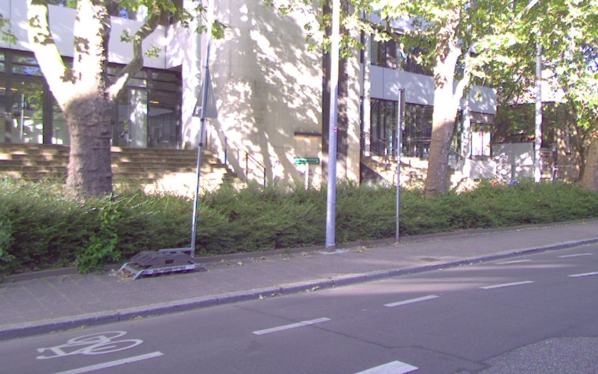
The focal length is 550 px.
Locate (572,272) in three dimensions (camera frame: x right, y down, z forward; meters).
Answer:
(4.38, 1.31, 8.66)

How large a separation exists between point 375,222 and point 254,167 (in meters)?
8.35

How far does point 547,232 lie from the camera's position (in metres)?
13.9

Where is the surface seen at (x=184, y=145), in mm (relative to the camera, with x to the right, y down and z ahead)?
(-4317, -1521, 20859)

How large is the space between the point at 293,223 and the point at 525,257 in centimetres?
458

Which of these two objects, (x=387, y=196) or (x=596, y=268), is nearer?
(x=596, y=268)

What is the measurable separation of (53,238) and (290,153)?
41.1 ft

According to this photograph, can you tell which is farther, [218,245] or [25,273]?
[218,245]

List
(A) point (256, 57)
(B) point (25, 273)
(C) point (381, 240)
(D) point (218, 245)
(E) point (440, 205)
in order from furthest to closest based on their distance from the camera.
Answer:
(A) point (256, 57), (E) point (440, 205), (C) point (381, 240), (D) point (218, 245), (B) point (25, 273)

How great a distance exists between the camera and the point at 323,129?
21154 millimetres

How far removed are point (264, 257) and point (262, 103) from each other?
10.6 meters

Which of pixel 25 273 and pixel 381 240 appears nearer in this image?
pixel 25 273

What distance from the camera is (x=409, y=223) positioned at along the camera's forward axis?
12279 mm

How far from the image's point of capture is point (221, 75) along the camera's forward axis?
19151 millimetres

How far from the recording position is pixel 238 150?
754 inches

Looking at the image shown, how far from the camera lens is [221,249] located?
371 inches

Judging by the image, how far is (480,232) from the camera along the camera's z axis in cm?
1345

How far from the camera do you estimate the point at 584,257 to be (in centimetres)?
1043

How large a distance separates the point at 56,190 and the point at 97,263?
185cm

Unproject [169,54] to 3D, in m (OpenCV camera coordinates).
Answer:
(-5.13, -5.09, 21.92)

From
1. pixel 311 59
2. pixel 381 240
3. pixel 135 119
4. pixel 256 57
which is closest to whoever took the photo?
pixel 381 240

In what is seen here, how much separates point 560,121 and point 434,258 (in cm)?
3733

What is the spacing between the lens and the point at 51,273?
7634 mm
